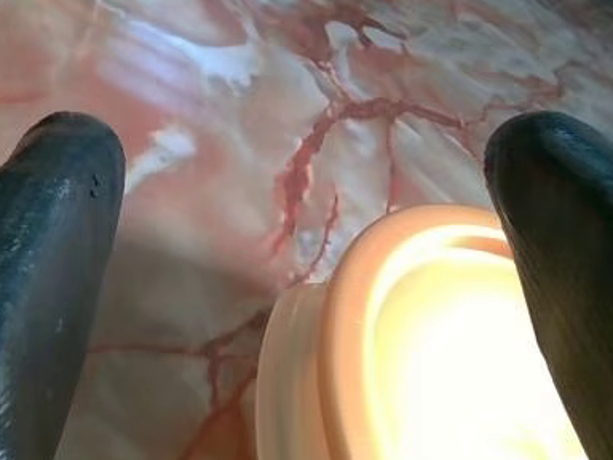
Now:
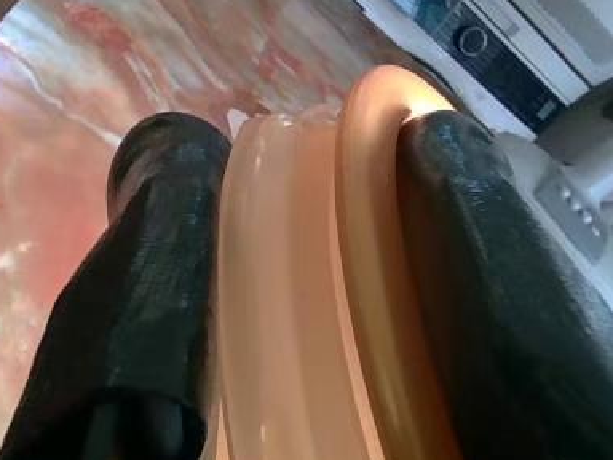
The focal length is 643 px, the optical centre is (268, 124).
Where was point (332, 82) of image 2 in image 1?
[467, 0]
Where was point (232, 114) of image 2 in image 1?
[332, 25]
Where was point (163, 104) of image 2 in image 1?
[246, 15]
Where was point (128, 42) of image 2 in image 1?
out of view
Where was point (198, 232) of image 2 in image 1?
on the gripper
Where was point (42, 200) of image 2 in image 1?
[90, 91]
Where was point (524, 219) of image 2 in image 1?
on the gripper
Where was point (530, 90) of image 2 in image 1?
out of view
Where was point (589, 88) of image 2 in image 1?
out of view
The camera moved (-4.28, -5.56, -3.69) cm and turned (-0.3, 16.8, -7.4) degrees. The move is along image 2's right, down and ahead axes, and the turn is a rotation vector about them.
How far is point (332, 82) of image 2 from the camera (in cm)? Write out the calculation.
In image 1: (467, 0)
Lens distortion: small
Corrected for the turn = (467, 0) rotated by (0.3, -16.8, 7.4) degrees = (287, 16)
Disparity in y = 16 - 82 = -66 px
Pixels from centre = 16 - 124 = -108 px
Depth = (focal length * move down - pixels from centre * move ahead) / disparity = (643 * (-5.56) - (-108) * (-3.69)) / (-66) = (-3575.08 - 398.52) / (-66) = -3973.6 / (-66) = 60.2 cm
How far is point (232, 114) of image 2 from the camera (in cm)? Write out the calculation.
In image 1: (332, 25)
Lens distortion: small
Corrected for the turn = (332, 25) rotated by (0.3, -16.8, 7.4) degrees = (155, 17)
Disparity in y = 17 - 114 = -97 px
Pixels from centre = 17 - 124 = -107 px
Depth = (focal length * move down - pixels from centre * move ahead) / disparity = (643 * (-5.56) - (-107) * (-3.69)) / (-97) = (-3575.08 - 394.83) / (-97) = -3969.91 / (-97) = 40.9 cm
